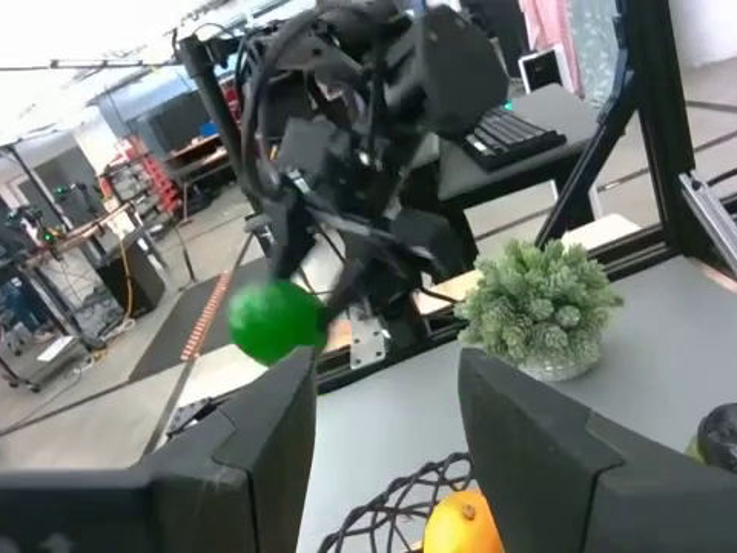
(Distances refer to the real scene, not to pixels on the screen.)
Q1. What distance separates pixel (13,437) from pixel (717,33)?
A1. roughly 546.3 centimeters

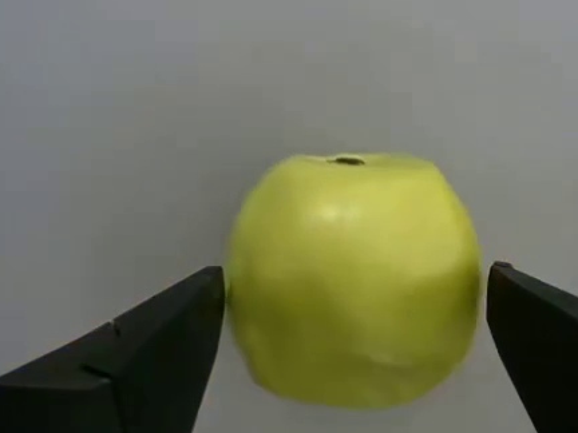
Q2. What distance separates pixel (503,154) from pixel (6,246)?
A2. roughly 18.7 centimeters

